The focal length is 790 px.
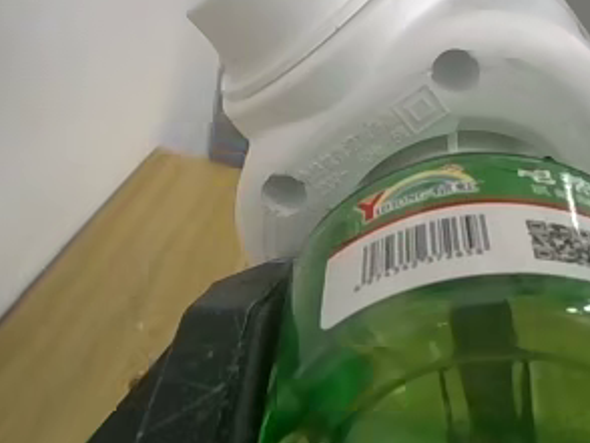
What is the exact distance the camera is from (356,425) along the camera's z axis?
0.221 feet

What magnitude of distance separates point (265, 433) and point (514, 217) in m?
0.029

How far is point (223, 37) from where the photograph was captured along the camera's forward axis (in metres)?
0.099

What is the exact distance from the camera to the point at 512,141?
0.292 feet

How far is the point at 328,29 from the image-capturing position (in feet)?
0.314

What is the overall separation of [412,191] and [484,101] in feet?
0.067

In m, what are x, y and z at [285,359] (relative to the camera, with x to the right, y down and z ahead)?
(-0.001, 0.012, 0.070)

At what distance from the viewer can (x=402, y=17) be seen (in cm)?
9.5

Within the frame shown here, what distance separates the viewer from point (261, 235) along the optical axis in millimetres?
100

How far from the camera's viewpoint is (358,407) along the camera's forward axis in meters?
0.066

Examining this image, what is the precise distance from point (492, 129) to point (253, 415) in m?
0.042

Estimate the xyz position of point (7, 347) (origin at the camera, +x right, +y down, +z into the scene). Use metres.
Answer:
(-0.157, 0.069, 0.462)

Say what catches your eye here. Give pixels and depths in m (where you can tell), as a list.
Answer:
- white heater (416, 79): 0.091 m
- round green bottle (496, 409)

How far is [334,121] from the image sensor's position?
3.74 inches
